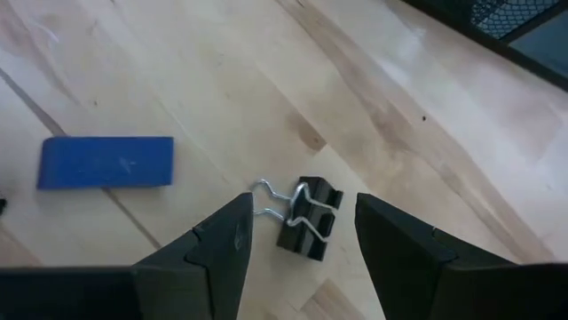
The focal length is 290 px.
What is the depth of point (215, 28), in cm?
14.1
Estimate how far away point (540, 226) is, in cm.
16.1
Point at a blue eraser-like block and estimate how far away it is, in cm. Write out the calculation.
Location: (107, 162)
Endpoints: (40, 163), (173, 163)
Span in the image = 173 - 40 = 133 px
Physical span ≈ 4.9 cm
Distance = focal length × physical span / span in the image = 290 × 4.9 / 133 = 10.7 cm
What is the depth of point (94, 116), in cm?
12.1
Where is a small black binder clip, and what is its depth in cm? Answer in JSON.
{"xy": [306, 226], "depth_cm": 12.3}
